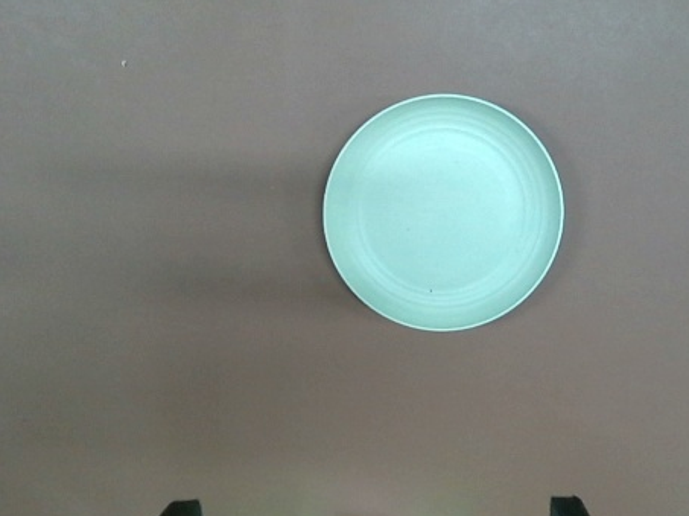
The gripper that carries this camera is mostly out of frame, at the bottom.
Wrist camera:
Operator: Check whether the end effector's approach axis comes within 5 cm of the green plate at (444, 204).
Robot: no
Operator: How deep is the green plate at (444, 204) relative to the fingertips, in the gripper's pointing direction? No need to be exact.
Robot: 0.42 m
